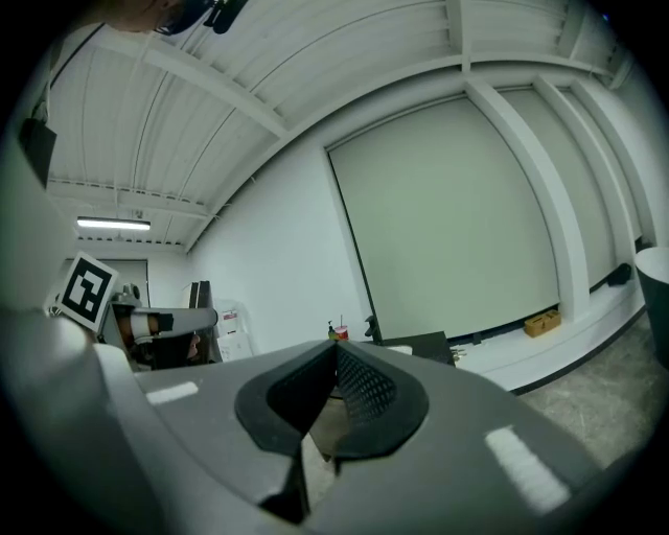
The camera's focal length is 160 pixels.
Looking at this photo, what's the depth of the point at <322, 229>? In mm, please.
About 1227 millimeters
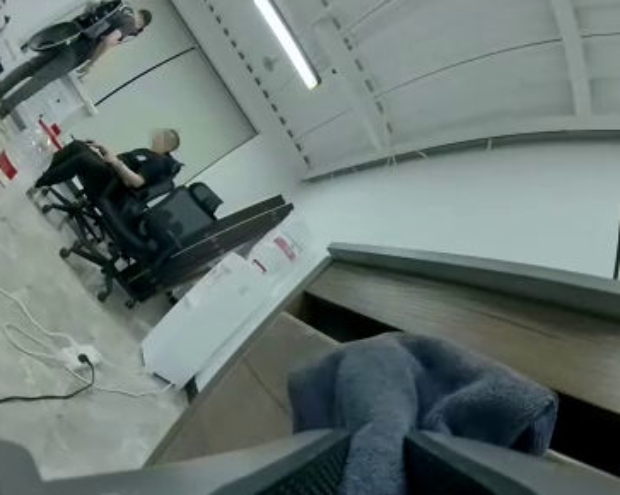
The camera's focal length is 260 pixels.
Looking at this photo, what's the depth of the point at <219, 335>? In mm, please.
About 1431 millimeters
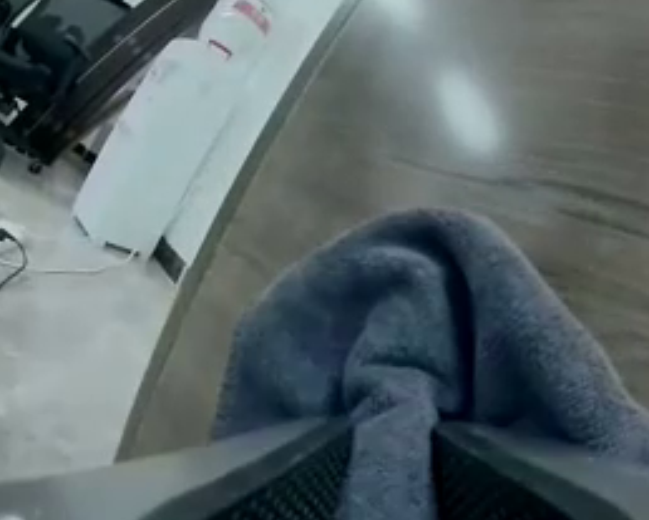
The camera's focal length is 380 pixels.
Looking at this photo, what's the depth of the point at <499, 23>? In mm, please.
About 135 millimeters
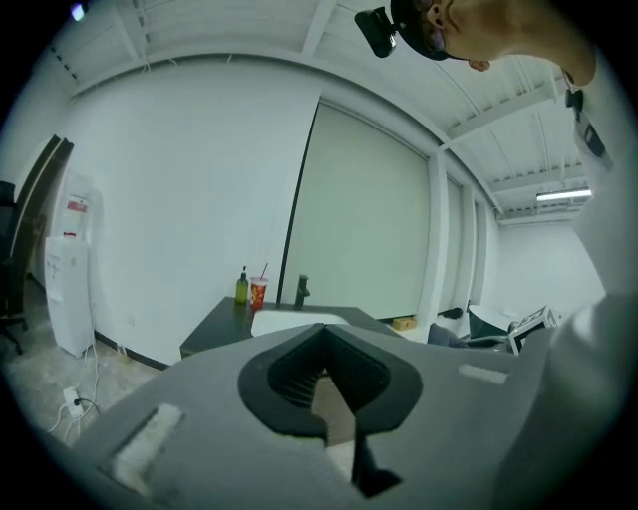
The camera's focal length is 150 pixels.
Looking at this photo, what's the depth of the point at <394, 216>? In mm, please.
About 1329 millimeters
